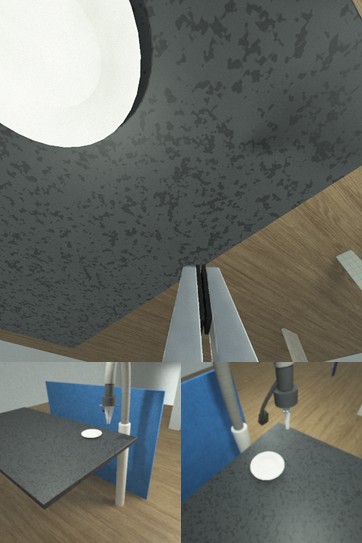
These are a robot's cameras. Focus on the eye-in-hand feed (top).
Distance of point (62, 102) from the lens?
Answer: 15.6 centimeters
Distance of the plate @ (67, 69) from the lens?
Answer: 14.3 centimeters
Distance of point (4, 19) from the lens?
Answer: 12.8 centimeters
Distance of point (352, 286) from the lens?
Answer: 184.6 centimeters
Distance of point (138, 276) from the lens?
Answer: 29.9 centimeters
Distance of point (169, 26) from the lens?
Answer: 13.1 centimeters
